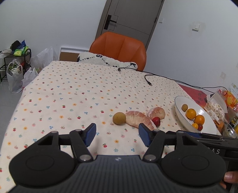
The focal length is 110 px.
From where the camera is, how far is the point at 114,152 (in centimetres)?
17.7

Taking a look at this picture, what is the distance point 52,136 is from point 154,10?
6.767 ft

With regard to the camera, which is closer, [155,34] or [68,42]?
[68,42]

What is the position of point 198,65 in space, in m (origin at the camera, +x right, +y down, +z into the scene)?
(0.831, -0.347, 0.886)

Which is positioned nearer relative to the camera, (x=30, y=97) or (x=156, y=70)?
(x=30, y=97)

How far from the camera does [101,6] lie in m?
1.146

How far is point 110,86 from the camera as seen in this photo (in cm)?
36.2

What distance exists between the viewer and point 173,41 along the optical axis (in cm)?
119.5

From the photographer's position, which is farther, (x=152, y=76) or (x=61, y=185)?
(x=152, y=76)

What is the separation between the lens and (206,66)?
78.9 cm

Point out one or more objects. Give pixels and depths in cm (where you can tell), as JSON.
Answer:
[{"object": "long peeled pomelo segment", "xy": [139, 119], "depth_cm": 24.5}, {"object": "orange chair", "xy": [119, 46], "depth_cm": 89.0}, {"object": "small red fruit", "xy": [156, 121], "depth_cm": 25.2}, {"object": "smaller orange fruit", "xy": [195, 126]}, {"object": "round brownish-yellow fruit", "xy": [119, 117], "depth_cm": 22.8}, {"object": "small tan fruit", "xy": [185, 107], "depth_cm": 35.4}]

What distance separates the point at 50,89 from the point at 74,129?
5.89 inches

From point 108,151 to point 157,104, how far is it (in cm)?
24.2

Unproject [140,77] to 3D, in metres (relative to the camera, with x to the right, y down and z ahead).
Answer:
(0.103, -0.102, 0.513)

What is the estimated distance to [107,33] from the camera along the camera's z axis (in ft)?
2.793

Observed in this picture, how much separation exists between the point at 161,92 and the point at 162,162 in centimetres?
43.3

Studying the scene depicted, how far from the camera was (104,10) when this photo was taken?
47.19 inches

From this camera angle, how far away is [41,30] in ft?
3.558
